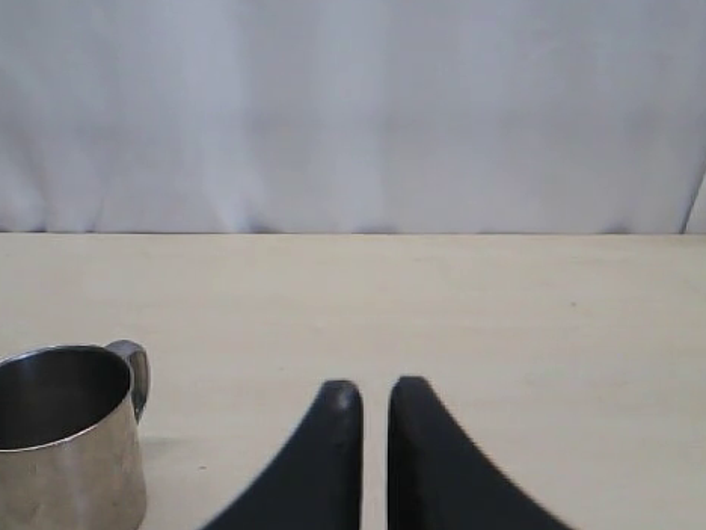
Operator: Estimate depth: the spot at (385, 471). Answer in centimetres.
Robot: Estimated at 42.7 cm.
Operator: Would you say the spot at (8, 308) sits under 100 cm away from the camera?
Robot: Yes.
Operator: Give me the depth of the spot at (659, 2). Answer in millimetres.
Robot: The spot at (659, 2) sits about 626 mm away.
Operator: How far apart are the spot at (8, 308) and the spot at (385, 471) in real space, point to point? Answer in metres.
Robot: My estimate is 0.346 m.
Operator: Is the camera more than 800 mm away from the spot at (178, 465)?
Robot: No.
